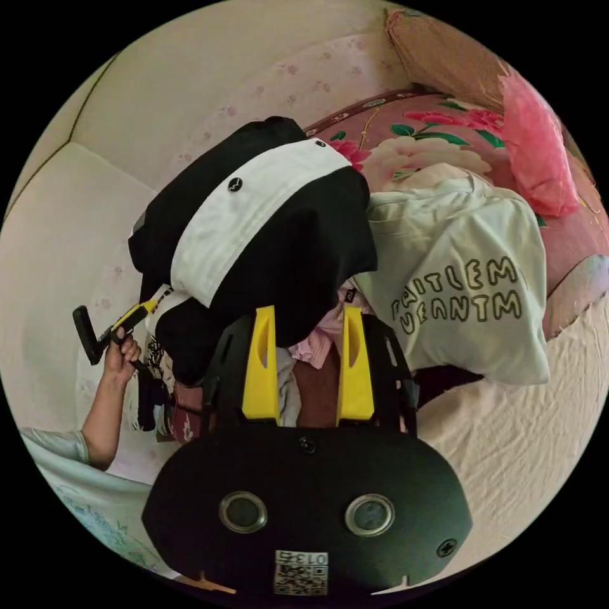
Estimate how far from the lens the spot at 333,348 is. About 30.0 centimetres.
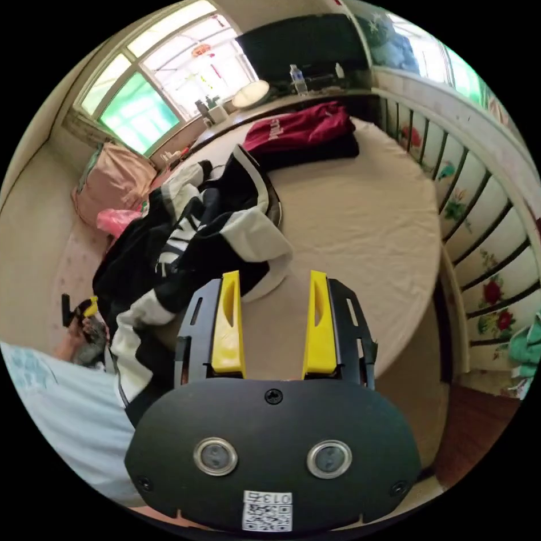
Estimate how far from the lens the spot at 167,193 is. About 45.5 centimetres.
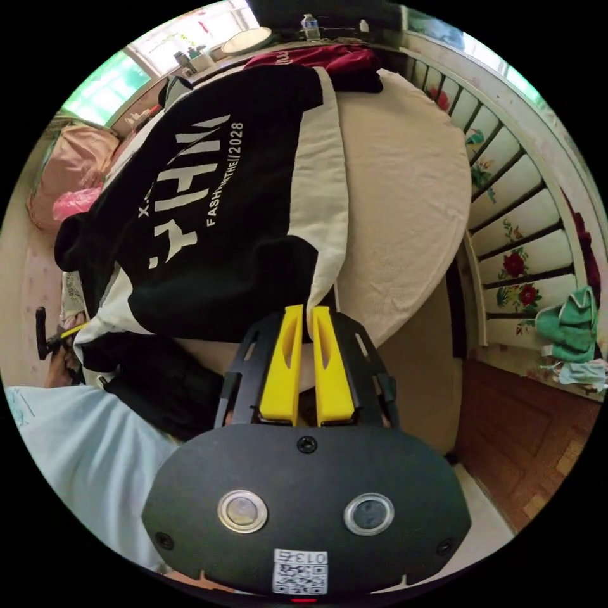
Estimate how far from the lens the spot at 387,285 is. About 18.1 centimetres.
